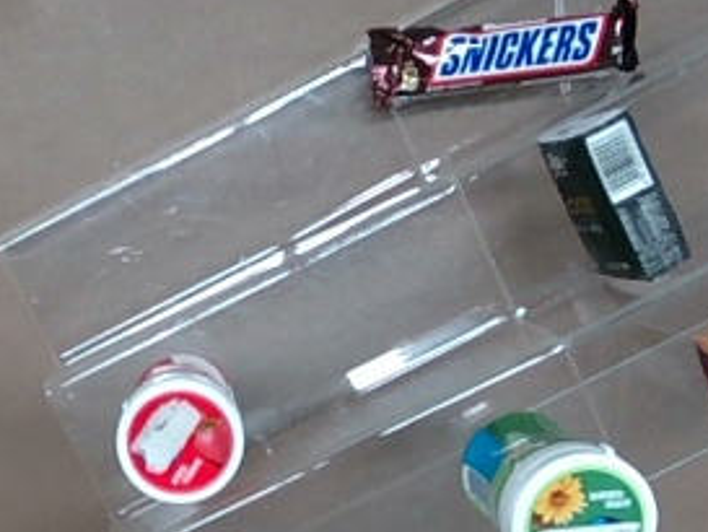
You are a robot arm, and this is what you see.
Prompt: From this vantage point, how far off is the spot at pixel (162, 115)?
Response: I'd estimate 55.6 centimetres.

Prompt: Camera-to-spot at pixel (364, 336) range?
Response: 58.0 centimetres from the camera.

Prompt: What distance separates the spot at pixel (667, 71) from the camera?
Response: That's 58.1 centimetres.

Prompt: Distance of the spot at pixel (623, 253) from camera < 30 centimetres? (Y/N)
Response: N

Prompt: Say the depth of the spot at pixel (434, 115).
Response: I'd estimate 57.7 centimetres.

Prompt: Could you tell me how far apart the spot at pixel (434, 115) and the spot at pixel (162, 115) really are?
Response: Just about 14.7 centimetres.

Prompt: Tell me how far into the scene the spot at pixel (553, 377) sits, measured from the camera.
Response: Estimated at 50.5 centimetres.

